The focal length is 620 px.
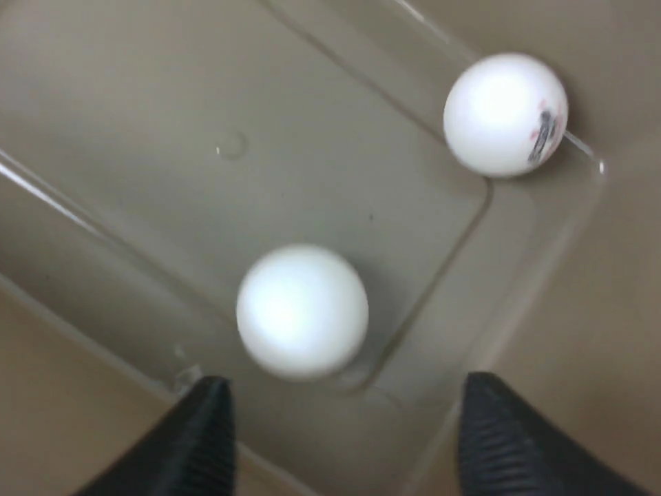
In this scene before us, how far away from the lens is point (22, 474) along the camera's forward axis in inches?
4.66

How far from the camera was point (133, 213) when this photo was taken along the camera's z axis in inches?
8.25

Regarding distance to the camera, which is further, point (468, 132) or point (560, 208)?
point (560, 208)

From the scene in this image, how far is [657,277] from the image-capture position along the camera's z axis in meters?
0.203

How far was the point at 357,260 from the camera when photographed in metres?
0.223

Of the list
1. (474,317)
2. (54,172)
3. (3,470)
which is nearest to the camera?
(3,470)

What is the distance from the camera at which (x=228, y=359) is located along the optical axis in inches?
8.19

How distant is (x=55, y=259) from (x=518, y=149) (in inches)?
6.16

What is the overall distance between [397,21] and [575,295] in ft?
0.402

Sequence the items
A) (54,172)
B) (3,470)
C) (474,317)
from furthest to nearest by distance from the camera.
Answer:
(474,317), (54,172), (3,470)

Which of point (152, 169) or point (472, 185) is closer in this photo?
point (152, 169)

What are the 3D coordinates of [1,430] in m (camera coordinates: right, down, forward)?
(-0.066, 0.037, 0.125)

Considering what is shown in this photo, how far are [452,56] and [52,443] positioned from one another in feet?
0.632

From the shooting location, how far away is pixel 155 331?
0.204 m

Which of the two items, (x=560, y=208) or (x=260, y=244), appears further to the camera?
(x=560, y=208)

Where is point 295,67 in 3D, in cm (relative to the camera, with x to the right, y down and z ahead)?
(-1.3, -6.6, 23.0)

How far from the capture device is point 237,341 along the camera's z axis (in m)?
0.210

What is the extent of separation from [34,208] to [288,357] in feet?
0.318

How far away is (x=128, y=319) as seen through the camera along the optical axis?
0.667 ft

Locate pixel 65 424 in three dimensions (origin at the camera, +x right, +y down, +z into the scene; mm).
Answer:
(-60, 40, 141)

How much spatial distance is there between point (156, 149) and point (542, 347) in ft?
0.499

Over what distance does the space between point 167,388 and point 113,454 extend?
0.057m

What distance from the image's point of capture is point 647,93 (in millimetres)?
222
